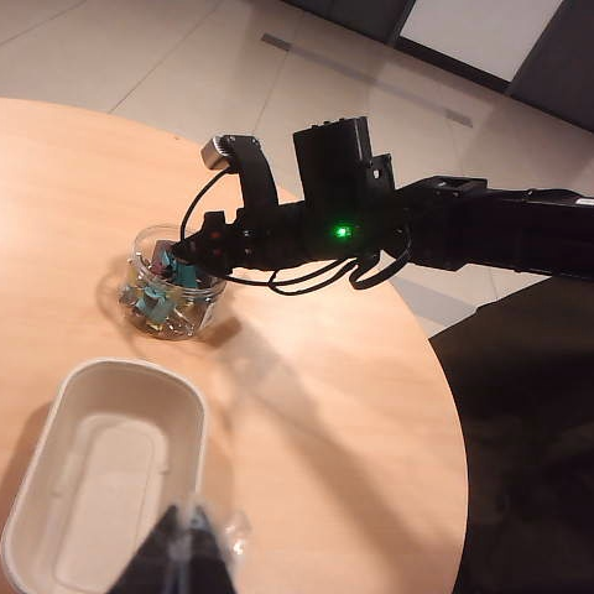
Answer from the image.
how far left or right do the fingers have to go to be in line with the tray seen at (x=108, y=484)
Report lengths in inches.
Answer:
3.5 left
Tell me the sideways distance I'd have to cover to line up with the jar seen at (x=172, y=293). Report lengths in inches.
Answer:
2.1 left
depth of the tray seen at (x=108, y=484)
Report lengths in inches.
Answer:
16.5
how far in front of the tool tip is the jar seen at (x=172, y=293), along the approach
Report lengths in inches.
Answer:
15.2
